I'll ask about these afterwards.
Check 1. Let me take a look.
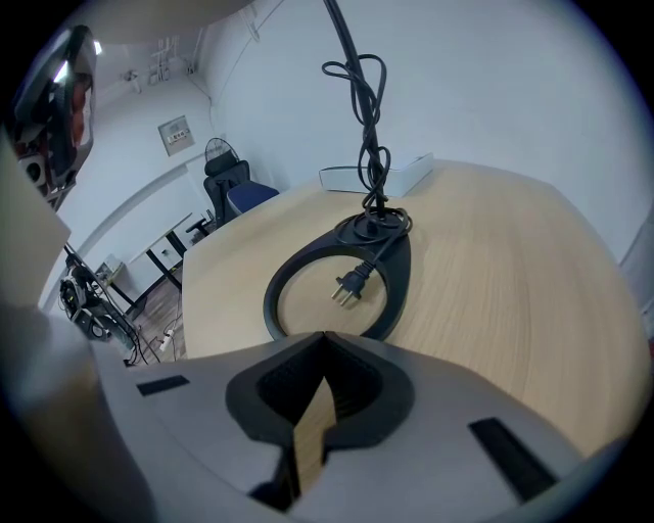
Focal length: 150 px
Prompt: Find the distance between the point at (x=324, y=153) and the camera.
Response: It's roughly 100 centimeters from the lens.

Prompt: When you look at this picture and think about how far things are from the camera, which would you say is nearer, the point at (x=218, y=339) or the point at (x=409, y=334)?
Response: It looks like the point at (x=409, y=334) is nearer.

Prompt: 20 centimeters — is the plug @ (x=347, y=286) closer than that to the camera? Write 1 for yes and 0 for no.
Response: 1

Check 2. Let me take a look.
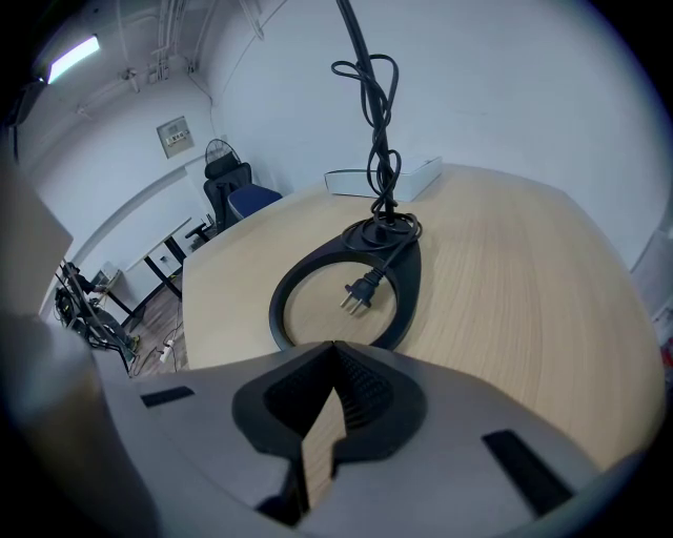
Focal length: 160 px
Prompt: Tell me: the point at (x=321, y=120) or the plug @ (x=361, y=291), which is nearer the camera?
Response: The plug @ (x=361, y=291) is nearer.

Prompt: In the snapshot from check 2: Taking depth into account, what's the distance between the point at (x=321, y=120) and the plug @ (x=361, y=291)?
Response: Estimated: 121 centimeters.

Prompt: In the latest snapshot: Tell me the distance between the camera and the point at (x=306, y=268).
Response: The camera is 20 centimeters from the point at (x=306, y=268).

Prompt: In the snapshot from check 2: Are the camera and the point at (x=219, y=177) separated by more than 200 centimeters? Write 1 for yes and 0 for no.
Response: 0

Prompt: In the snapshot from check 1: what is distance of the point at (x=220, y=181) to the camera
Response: The point at (x=220, y=181) sits about 113 centimeters away.

